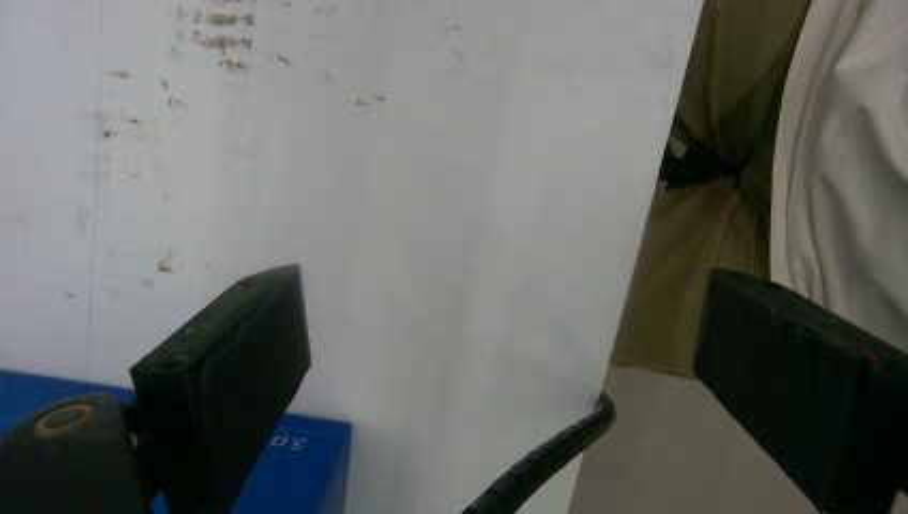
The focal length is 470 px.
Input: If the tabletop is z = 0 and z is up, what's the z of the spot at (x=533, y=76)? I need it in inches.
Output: 0.0in.
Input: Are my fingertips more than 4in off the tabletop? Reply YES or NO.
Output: YES.
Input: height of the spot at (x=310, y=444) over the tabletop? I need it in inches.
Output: 1.0in.
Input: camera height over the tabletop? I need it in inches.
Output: 10.1in.
